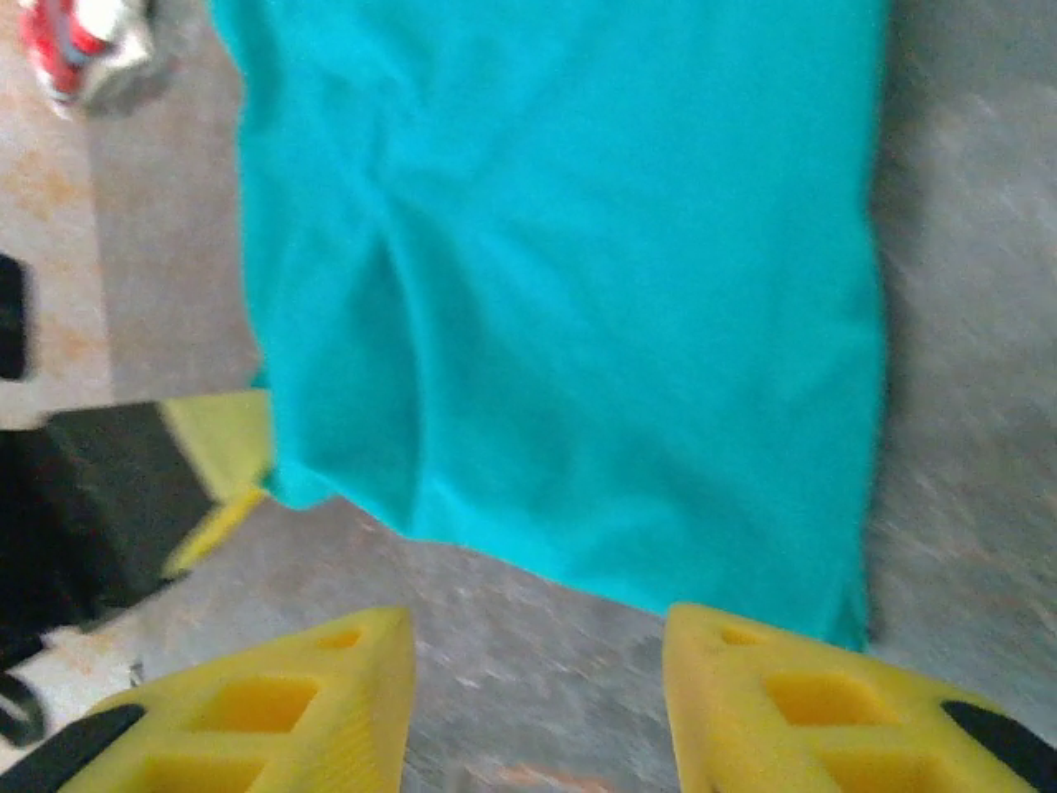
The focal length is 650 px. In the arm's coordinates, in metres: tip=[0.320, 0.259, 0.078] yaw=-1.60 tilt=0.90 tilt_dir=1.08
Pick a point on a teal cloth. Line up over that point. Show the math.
Teal cloth: pixel (564, 280)
Going straight down, the gripper lands at: (734, 550)
Offset right in the picture ≈ -0.047 m
Offset up in the picture ≈ 0.056 m
Picture right, in the arm's axes = (cos(yaw), sin(yaw)) = (cos(-1.60), sin(-1.60)) = (-0.029, -1.000)
Picture up, in the arm's axes = (-sin(yaw), cos(yaw)) = (1.000, -0.029)
Move = offset right * picture right + offset up * picture up = -0.047 * (-0.029, -1.000) + 0.056 * (1.000, -0.029) = (0.057, 0.045) m
New position = tip + move = (0.320, 0.259) + (0.057, 0.045) = (0.377, 0.304) m
Length of the move = sqrt(0.057^2 + 0.045^2) = 0.073 m
Lined up before the move (within 0.02 m)? 0.073 >= 0.02, so no
